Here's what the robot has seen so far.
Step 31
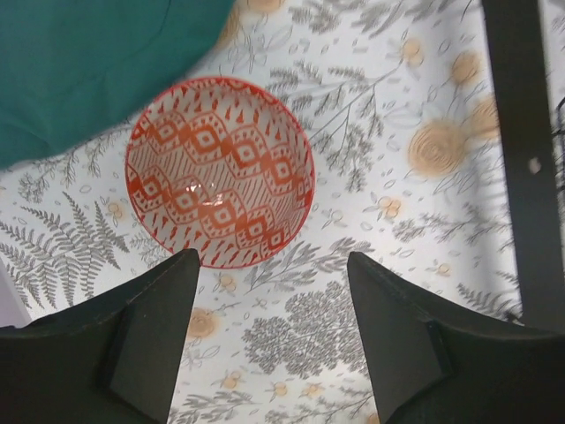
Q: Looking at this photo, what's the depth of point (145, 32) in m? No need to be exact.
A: 0.21 m.
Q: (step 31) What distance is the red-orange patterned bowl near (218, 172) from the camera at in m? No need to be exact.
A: 0.25 m.
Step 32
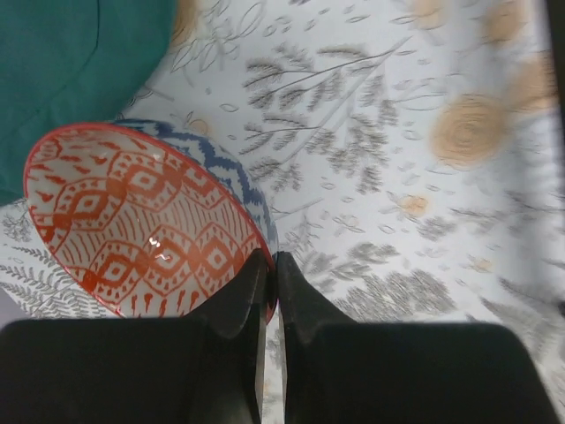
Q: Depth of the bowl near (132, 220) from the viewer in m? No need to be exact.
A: 0.17 m.
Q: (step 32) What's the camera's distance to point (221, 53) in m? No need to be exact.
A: 0.19 m.
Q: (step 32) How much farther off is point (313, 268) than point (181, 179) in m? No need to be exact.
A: 0.09 m.
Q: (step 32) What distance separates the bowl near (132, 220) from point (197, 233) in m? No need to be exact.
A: 0.03 m.
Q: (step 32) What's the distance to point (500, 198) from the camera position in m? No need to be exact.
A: 0.21 m.
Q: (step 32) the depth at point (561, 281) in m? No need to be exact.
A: 0.23 m.
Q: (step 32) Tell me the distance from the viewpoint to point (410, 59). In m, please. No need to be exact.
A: 0.18 m.
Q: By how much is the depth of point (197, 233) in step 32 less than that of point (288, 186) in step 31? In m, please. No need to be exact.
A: 0.06 m.
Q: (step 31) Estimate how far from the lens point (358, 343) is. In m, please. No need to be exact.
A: 0.30 m.
